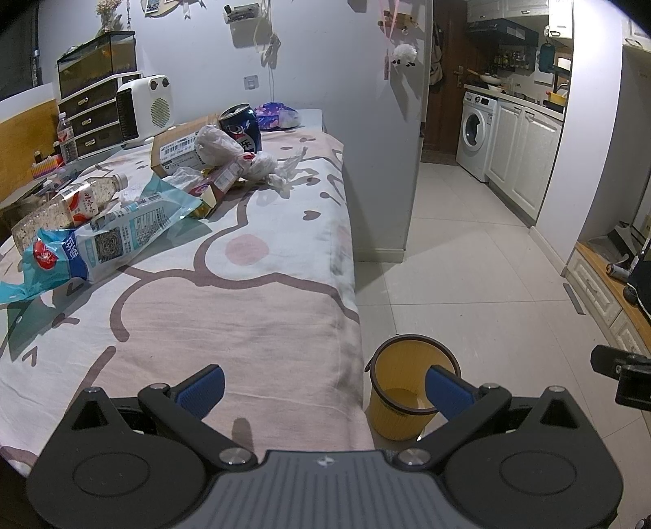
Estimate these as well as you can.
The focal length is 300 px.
From the camera's point of view, which is nearer: the surface at (x=436, y=155) or the surface at (x=470, y=380)?
surface at (x=470, y=380)

how far away is the surface at (x=436, y=155) from the surface at (x=129, y=373)
Report lengths in meters. Digits only.
3.47

What distance is there between the surface at (x=577, y=197) and the surface at (x=558, y=209) (meters)? Digits only.
0.21

Report the point-to-point distance between the surface at (x=538, y=199) and the surface at (x=470, y=380). Report lengths in meters. Digits only.
1.51

Which is at a greater distance from the camera, the surface at (x=577, y=197) or the surface at (x=538, y=199)?
surface at (x=538, y=199)

Give the depth of the surface at (x=584, y=299) relative to the camera. Report lengths in meters. Digits only.
1.26

Range to the surface at (x=558, y=209) (meters)? Digits only.
1.44

How far is the surface at (x=129, y=373) from me, looking through this camera (meters)? Digits only.
0.18

